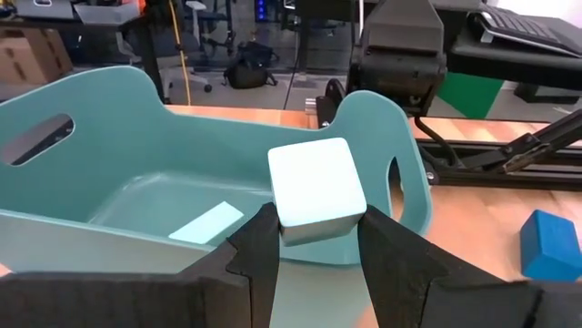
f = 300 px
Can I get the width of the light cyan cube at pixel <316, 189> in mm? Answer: 31
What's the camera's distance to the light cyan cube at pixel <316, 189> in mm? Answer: 102
